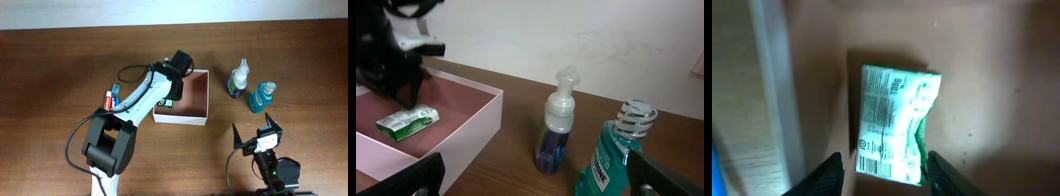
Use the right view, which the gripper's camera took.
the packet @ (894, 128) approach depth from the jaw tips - 32 millimeters.
